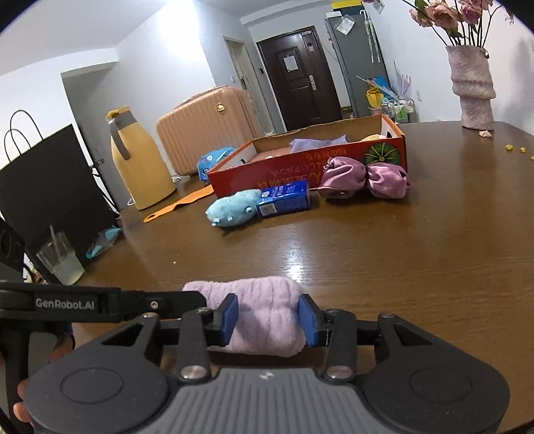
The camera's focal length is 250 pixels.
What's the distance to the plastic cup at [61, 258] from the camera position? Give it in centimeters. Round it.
36 cm
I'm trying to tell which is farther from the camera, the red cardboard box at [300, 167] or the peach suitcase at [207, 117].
the peach suitcase
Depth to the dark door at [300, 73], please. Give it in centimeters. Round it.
388 cm
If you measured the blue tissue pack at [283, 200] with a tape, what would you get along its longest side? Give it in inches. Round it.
3 in
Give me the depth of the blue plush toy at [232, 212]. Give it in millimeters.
340 mm
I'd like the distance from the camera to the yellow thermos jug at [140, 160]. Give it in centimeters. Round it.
59 cm
